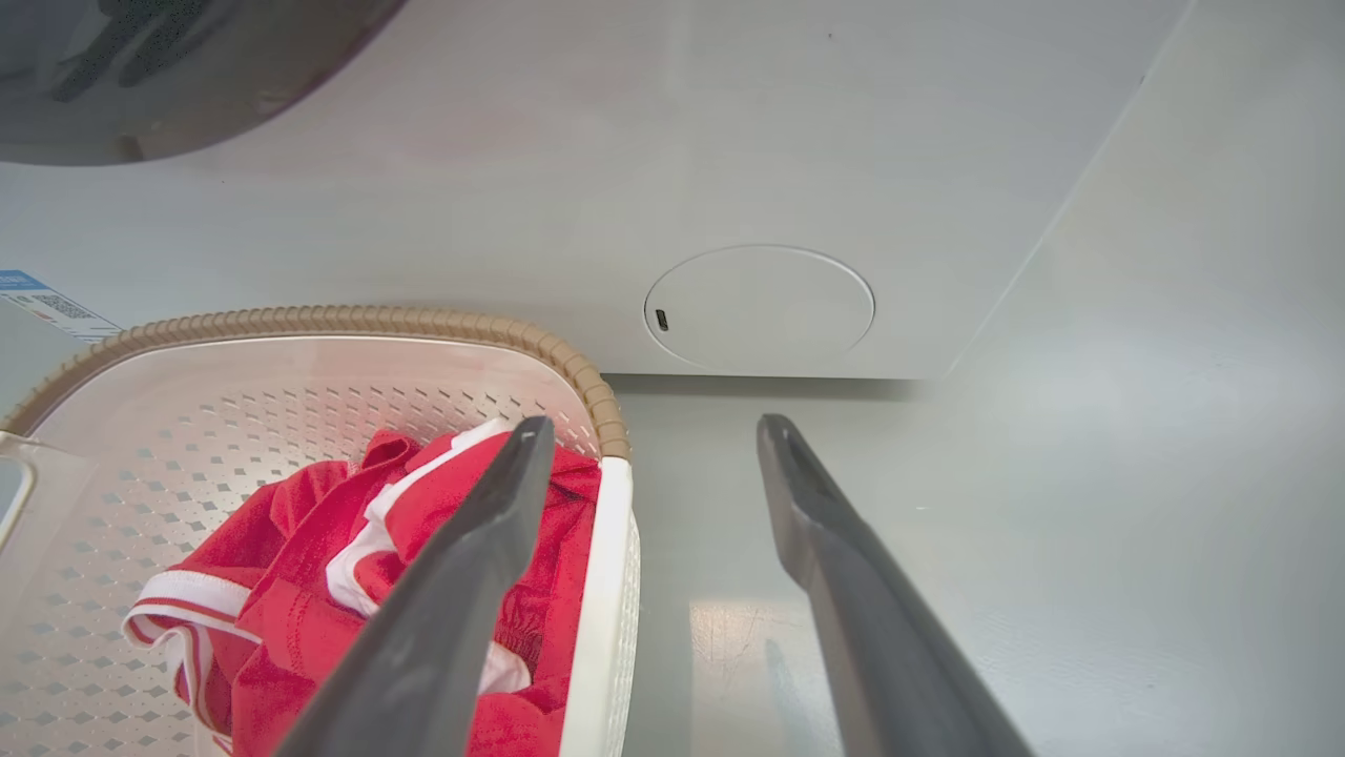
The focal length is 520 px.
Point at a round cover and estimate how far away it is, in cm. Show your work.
Pixel: (758, 308)
Edges: (643, 304), (874, 314)
Span in pixels = sqrt((874 - 643)**2 + (314 - 304)**2) = 231 px
Physical span ~ 12.6 cm
Distance = focal length * physical span / span in pixels = 520 * 12.6 / 231 = 28.4 cm
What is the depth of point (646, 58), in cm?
17.0
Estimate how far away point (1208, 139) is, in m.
0.389
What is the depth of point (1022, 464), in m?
0.302
